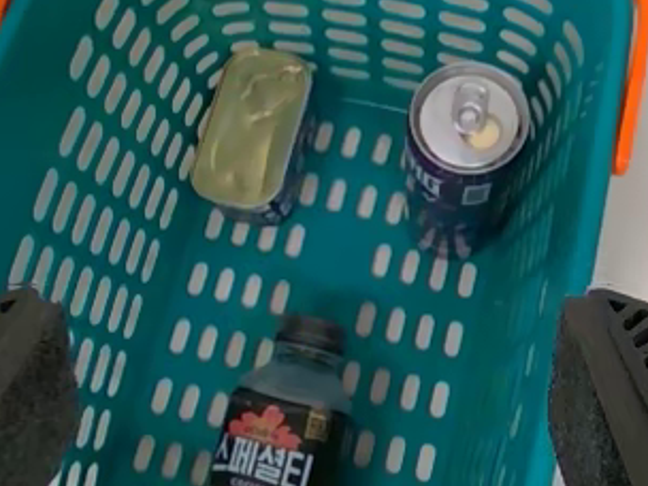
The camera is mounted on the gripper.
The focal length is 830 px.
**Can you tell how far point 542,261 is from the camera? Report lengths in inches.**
About 13.8in.

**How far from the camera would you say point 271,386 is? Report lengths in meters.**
About 0.435m.

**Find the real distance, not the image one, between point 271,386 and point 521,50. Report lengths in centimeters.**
About 22.0cm.

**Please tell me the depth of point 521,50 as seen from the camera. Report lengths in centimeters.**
About 43.5cm.

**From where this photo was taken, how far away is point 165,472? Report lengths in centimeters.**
About 49.6cm.

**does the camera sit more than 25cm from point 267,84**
Yes.

